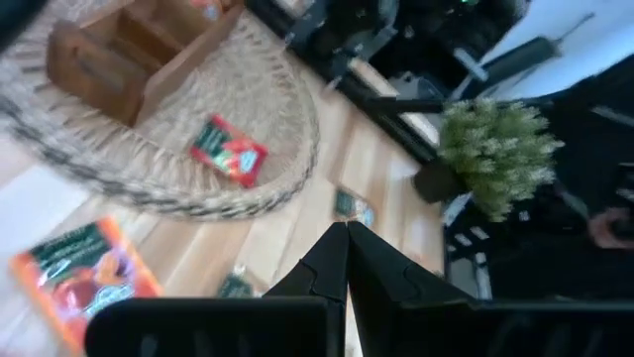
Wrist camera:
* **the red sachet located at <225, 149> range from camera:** 0.353 metres
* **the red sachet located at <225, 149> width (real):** 0.072 metres
